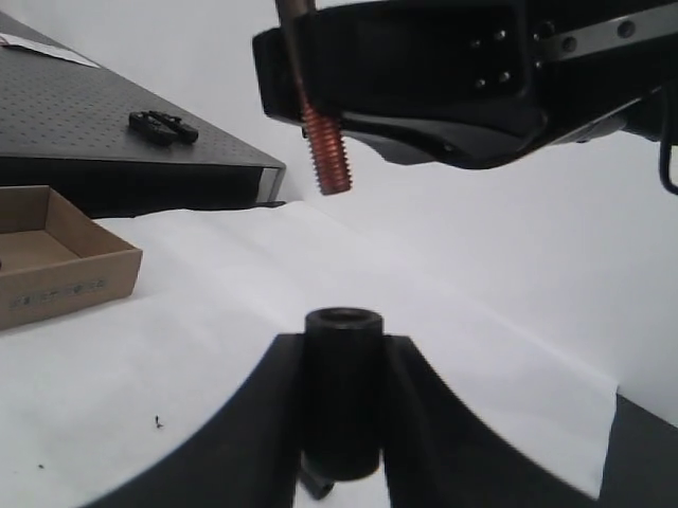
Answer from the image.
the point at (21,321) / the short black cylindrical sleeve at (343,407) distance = 0.394 meters
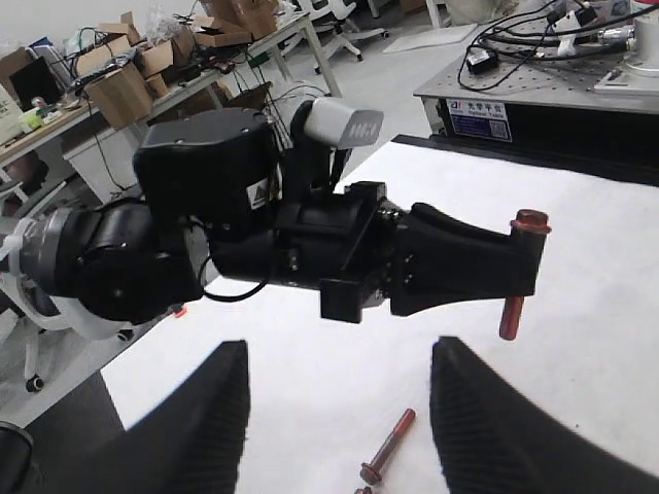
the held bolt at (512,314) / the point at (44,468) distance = 0.604 meters
